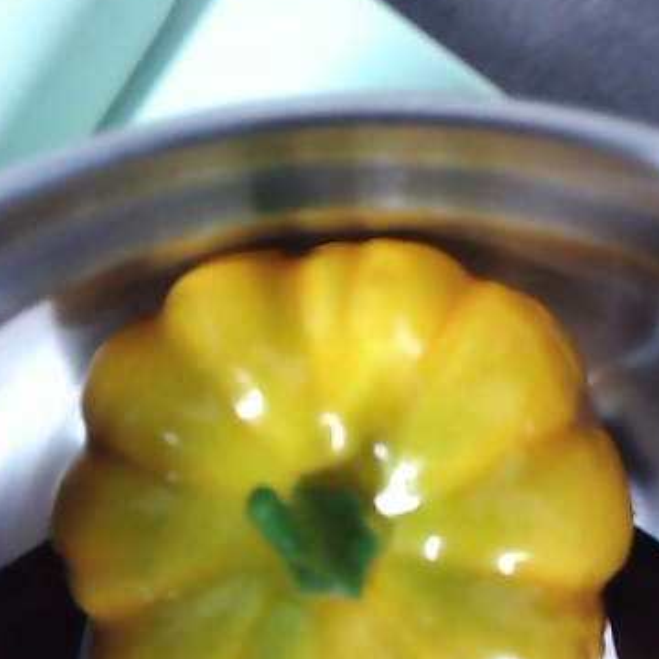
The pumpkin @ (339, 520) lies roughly 0.04 meters from the fingertips.
